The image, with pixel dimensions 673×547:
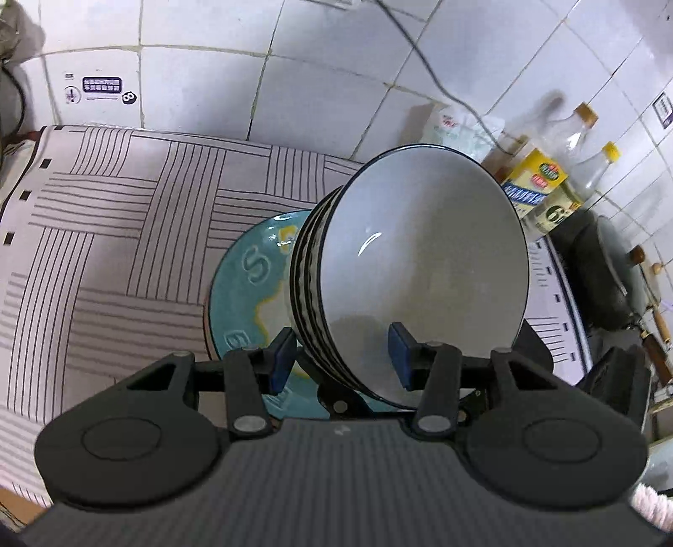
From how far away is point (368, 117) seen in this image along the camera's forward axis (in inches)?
13.61

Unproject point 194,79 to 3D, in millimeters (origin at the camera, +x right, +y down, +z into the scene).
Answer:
(-147, -190, 258)

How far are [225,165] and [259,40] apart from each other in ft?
0.500

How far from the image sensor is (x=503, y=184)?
398 millimetres

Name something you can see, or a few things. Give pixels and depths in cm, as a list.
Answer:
- dark wok [606,277]: 43.7 cm

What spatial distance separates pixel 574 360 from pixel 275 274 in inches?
19.46

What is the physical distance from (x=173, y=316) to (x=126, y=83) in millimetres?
247

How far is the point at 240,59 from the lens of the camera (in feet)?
0.828

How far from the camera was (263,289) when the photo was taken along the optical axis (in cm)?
25.7

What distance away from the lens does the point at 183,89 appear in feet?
0.867

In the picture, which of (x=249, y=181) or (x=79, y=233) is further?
(x=249, y=181)

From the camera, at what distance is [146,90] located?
24.9 cm

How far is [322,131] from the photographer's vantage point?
355 mm

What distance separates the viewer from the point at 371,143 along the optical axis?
0.382 meters

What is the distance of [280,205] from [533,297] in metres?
0.405

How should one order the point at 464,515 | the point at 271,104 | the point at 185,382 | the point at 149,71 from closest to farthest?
the point at 464,515 → the point at 185,382 → the point at 149,71 → the point at 271,104

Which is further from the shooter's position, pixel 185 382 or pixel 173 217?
pixel 173 217

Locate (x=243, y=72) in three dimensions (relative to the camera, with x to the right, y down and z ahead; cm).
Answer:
(-9.6, -19.6, 26.7)
